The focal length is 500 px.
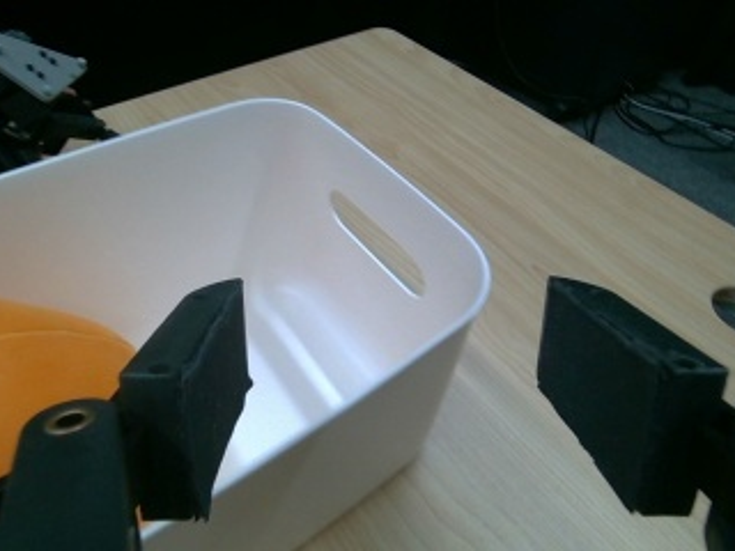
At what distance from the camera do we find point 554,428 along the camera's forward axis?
0.315 m

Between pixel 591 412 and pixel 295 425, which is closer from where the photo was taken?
pixel 591 412

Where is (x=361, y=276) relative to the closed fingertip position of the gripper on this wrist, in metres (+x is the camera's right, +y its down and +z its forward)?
(-0.009, -0.006, 0.180)

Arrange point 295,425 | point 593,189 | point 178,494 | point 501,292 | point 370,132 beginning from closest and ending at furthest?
point 178,494
point 295,425
point 501,292
point 593,189
point 370,132

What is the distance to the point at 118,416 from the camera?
6.3cm

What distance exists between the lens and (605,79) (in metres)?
1.614

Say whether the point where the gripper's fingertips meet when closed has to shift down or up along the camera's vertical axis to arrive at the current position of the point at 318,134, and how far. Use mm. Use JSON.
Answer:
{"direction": "up", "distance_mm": 82}

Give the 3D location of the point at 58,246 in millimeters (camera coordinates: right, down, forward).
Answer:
(-159, -15, 250)

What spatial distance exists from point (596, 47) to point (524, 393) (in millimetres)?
1479

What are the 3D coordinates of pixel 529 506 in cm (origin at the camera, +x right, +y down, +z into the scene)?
(9.1, 13.0, 28.4)

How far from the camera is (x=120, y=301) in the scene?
29.0 centimetres

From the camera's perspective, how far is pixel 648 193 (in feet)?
1.534

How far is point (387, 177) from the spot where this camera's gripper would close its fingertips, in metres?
0.135

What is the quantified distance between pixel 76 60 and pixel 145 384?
39.2cm

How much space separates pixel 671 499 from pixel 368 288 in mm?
225

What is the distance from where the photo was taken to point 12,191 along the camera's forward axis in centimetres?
22.3

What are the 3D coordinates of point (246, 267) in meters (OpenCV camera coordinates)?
(-0.083, -0.005, 0.340)

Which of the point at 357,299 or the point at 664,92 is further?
the point at 664,92

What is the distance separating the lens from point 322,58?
0.621 m

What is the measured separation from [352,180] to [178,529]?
17.7cm

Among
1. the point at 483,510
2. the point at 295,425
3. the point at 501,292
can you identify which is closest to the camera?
the point at 483,510

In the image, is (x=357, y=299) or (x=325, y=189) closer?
(x=325, y=189)

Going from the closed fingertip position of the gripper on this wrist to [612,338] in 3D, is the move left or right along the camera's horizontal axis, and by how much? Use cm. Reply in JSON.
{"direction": "right", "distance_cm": 3.3}

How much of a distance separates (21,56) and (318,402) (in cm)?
30.6

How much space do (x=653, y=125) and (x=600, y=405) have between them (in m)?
1.969

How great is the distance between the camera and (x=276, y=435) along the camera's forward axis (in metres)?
0.299

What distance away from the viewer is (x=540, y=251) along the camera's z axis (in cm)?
41.4
